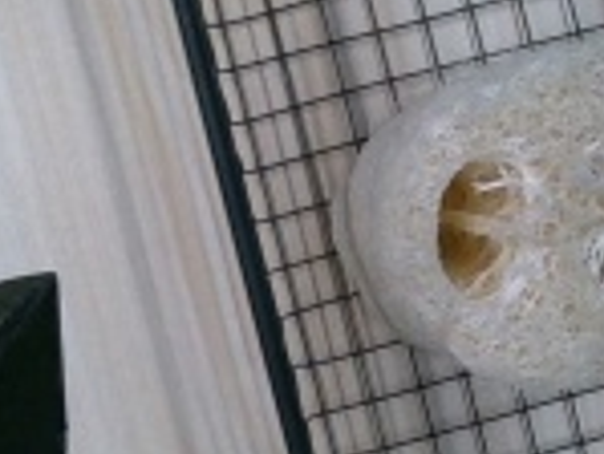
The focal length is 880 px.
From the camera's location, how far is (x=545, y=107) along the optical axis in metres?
0.149

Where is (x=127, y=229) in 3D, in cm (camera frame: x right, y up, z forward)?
(-4.6, -0.1, 23.2)

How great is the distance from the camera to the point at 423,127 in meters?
0.153

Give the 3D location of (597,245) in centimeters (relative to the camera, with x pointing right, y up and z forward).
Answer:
(5.2, -0.3, 15.5)

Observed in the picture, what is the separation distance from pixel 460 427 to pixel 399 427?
0.63 inches

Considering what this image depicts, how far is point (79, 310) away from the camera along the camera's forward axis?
0.231 m

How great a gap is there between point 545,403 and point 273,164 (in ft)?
0.316

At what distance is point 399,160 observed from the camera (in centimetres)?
15.4

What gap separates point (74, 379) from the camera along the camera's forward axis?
230 mm

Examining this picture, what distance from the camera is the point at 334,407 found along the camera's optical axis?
0.762 feet

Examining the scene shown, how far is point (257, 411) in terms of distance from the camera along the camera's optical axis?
23.1 cm

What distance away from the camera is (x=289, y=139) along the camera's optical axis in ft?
0.766

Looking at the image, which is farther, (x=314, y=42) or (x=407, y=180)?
(x=314, y=42)

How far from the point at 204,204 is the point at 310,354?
0.158 ft

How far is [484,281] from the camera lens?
6.17 inches

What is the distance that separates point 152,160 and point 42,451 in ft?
0.487

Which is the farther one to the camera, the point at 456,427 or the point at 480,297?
the point at 456,427

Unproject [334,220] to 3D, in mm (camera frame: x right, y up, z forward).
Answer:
(8, 1, 230)

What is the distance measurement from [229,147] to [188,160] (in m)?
0.083

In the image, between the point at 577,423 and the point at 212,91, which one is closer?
the point at 212,91

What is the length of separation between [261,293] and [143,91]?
0.100 metres
